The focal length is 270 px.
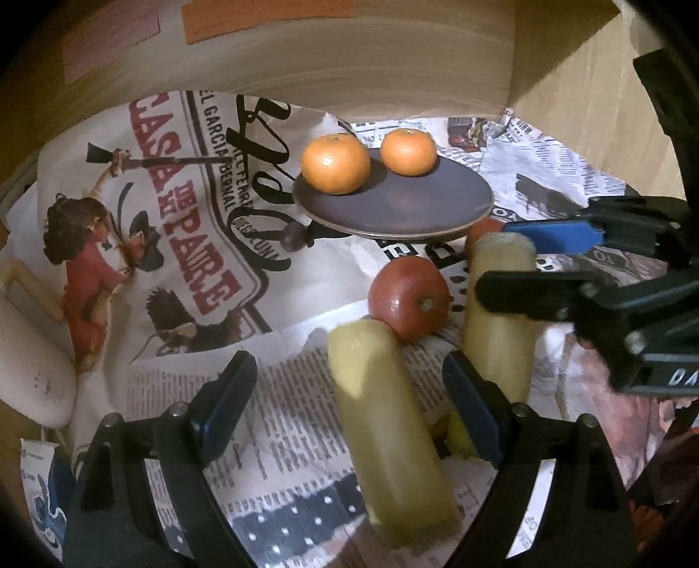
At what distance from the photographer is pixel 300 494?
9.3 cm

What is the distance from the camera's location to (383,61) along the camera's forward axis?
0.277m

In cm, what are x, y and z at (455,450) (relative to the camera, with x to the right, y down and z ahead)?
(4.9, 7.8, 9.9)

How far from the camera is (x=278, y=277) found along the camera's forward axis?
0.641 ft

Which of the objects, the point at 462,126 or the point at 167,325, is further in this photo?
the point at 462,126

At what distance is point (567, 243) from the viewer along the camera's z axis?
4.13 inches

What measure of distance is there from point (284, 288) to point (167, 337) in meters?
0.095

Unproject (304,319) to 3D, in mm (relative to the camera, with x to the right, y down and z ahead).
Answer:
(-29, 25, 171)

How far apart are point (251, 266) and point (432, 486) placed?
192 mm

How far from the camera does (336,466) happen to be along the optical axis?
105 millimetres

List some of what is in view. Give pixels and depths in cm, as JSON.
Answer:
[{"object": "tomato", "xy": [409, 297], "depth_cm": 13.6}]

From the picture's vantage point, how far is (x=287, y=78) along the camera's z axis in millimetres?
260

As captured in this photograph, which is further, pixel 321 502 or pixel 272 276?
pixel 272 276

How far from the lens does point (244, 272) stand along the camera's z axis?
20.1 centimetres

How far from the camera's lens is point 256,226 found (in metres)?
0.232

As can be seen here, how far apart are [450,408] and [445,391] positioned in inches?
0.41

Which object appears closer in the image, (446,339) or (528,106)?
(446,339)

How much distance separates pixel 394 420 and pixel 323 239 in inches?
6.17
